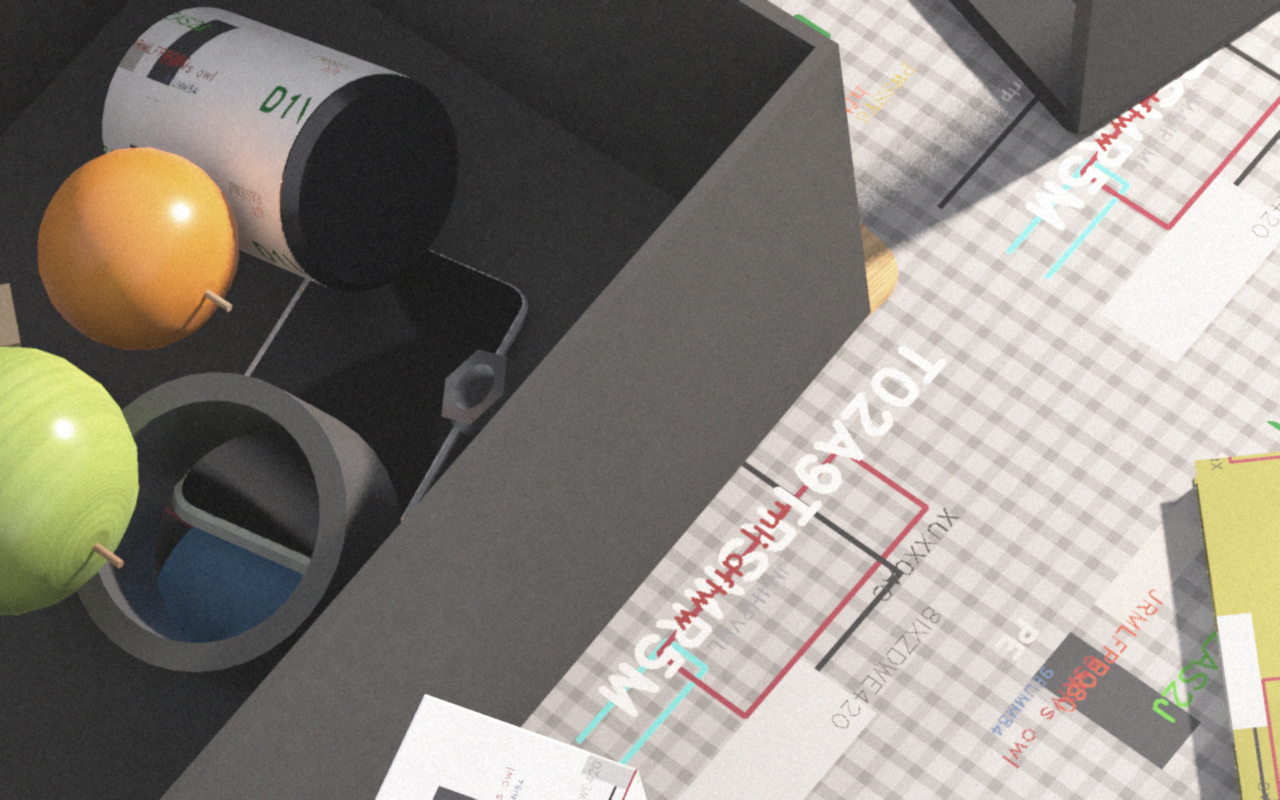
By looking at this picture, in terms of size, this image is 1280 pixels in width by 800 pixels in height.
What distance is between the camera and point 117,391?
1451 mm

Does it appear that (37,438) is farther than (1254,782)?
No

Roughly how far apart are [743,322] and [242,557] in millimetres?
178

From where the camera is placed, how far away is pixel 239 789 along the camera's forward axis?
122.4 centimetres

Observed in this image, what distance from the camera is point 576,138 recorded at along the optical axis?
1479 millimetres

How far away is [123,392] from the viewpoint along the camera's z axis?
145.1 centimetres

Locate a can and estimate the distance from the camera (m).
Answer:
(293, 143), 1.364 m

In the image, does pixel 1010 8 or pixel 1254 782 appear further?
pixel 1010 8

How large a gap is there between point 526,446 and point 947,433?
0.21 metres

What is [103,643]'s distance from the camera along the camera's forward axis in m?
1.41

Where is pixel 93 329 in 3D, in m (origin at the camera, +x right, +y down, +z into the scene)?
(-0.177, -0.023, 1.366)

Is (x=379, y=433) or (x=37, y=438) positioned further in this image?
(x=379, y=433)

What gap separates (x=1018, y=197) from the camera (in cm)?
145.3

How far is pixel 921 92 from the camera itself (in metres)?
1.48

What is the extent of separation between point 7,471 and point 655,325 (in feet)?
0.66

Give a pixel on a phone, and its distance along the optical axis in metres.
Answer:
(362,385), 1.401 metres

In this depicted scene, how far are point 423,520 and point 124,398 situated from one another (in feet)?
0.83

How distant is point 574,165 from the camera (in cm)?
147.4

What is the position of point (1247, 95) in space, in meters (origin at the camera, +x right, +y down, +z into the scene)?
(0.210, -0.105, 1.462)
